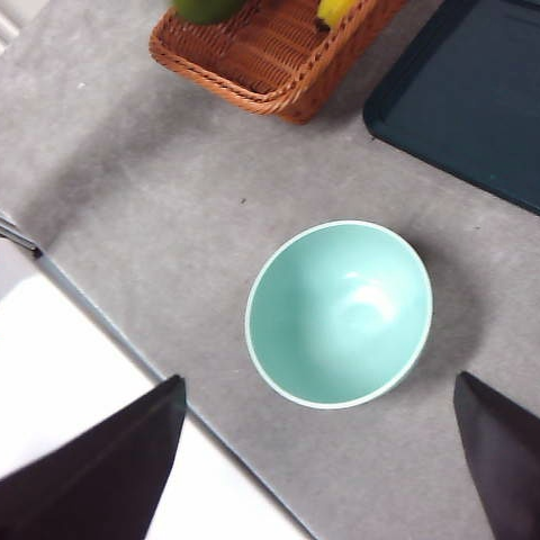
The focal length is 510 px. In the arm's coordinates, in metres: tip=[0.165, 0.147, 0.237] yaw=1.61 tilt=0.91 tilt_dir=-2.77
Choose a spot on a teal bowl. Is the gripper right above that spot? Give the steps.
Teal bowl: at (339, 309)
Spot straight below the gripper: (458, 472)
Offset right in the picture: about -0.071 m
Offset up in the picture: about 0.111 m
Picture right, in the arm's axes = (cos(yaw), sin(yaw)) = (cos(1.61), sin(1.61)) = (-0.039, 0.999)
Picture up, in the arm's axes = (-sin(yaw), cos(yaw)) = (-0.999, -0.039)
Move = offset right * picture right + offset up * picture up = -0.071 * (-0.039, 0.999) + 0.111 * (-0.999, -0.039) = (-0.108, -0.075) m
Goal = tip + move = (0.165, 0.147) + (-0.108, -0.075) = (0.057, 0.072) m
Length of the move = sqrt((-0.108)^2 + (-0.075)^2) = 0.131 m
Lined up (within 0.02 m)? 0.131 >= 0.02, so no
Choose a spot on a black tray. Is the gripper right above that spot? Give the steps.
Black tray: at (537, 100)
Spot straight below the gripper: (458, 472)
Offset right in the picture: about 0.087 m
Offset up in the picture: about 0.251 m
Picture right, in the arm's axes = (cos(yaw), sin(yaw)) = (cos(1.61), sin(1.61)) = (-0.039, 0.999)
Picture up, in the arm's axes = (-sin(yaw), cos(yaw)) = (-0.999, -0.039)
Move = offset right * picture right + offset up * picture up = 0.087 * (-0.039, 0.999) + 0.251 * (-0.999, -0.039) = (-0.254, 0.077) m
Goal = tip + move = (0.165, 0.147) + (-0.254, 0.077) = (-0.089, 0.224) m
Length of the move = sqrt((-0.254)^2 + 0.077^2) = 0.265 m
Lined up (within 0.02 m)? 0.265 >= 0.02, so no
